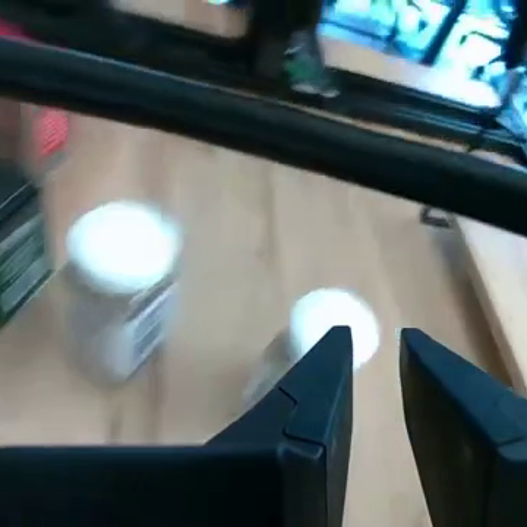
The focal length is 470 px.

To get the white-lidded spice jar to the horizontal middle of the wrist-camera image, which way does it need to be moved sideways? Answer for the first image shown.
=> Right
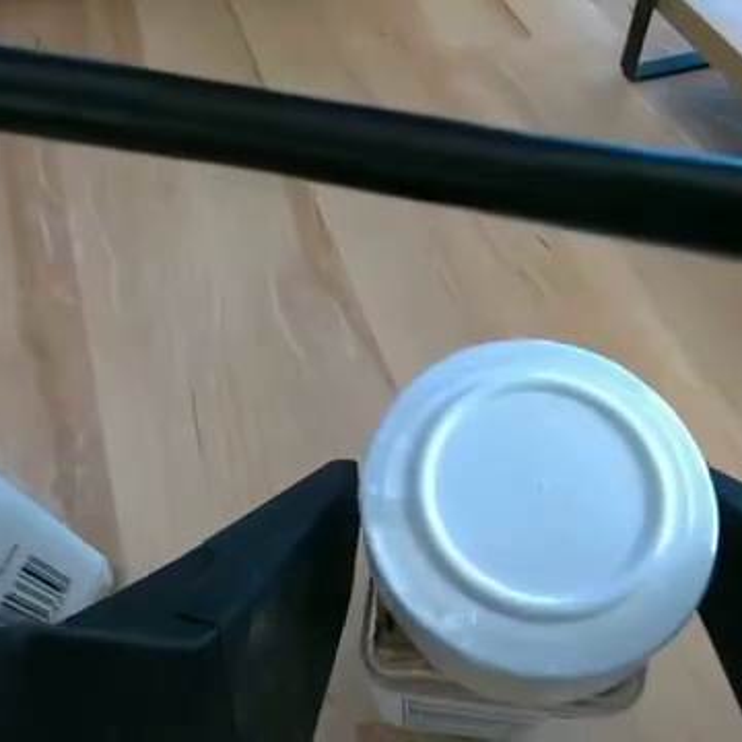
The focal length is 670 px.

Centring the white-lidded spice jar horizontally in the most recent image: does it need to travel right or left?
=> Left
